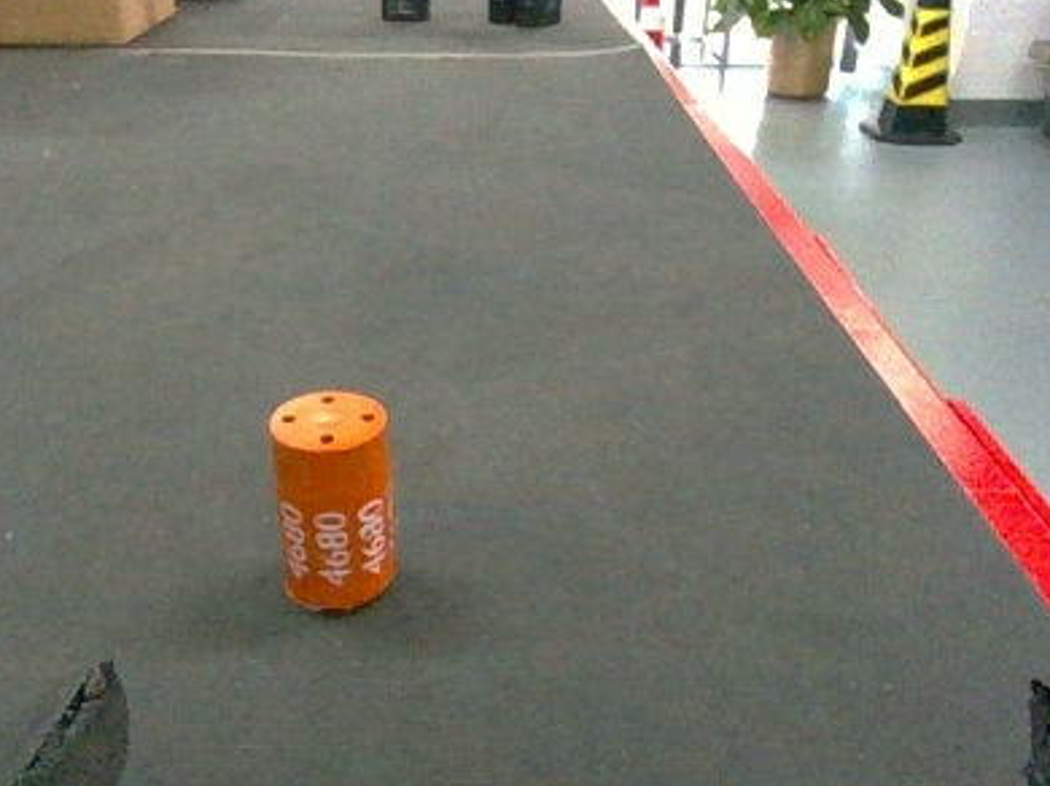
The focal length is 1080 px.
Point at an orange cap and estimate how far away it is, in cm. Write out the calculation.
Location: (332, 499)
Opposite edges: (326, 390), (338, 611)
Span in the image = sqrt((338 - 326)^2 + (611 - 390)^2) = 221 px
True span: about 8.6 cm
Depth = focal length * true span / span in the image = 1080 * 8.6 / 221 = 42.0 cm
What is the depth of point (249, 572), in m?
0.45
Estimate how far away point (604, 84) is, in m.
1.27
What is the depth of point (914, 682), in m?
0.40
